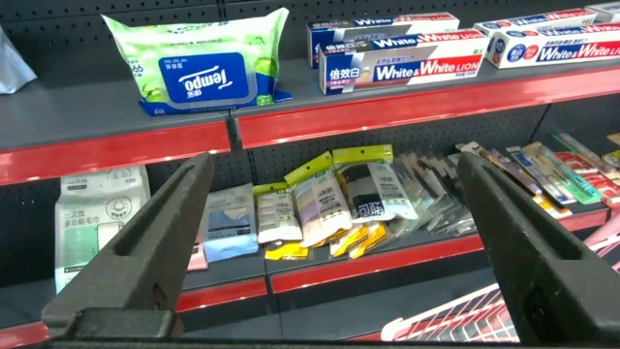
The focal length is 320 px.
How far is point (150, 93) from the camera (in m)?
0.391
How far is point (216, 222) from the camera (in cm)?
74.1
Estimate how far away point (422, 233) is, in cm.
73.2
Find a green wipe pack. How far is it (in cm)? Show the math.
Pixel: (198, 63)
Endpoints: (129, 65), (278, 59)
Size in pixels = √((278 − 129)² + (65 − 59)²) = 149 px
Actual size ≈ 17.0 cm
Depth = focal length × actual size ÷ size in pixels = 320 × 17.0 ÷ 149 = 36.5 cm
